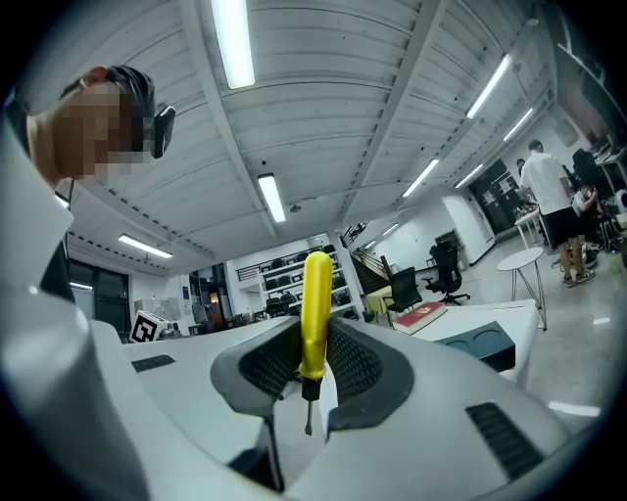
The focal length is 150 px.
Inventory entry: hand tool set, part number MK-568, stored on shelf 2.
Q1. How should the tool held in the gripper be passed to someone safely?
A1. Offer it with the handle toward the person and keep the metal tip pointed away from them.

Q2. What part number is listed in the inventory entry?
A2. MK-568

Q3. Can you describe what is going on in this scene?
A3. A gripper is holding up a tool in a bright indoor workspace with a ribbed white ceiling and long strip lights. A person with a blurred face and something worn on the head is close by on the left, while other people are in the background on the right. Tables, office chairs and shelves fill the rest of the room.

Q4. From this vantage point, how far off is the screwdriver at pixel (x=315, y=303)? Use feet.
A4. 0.3 feet.

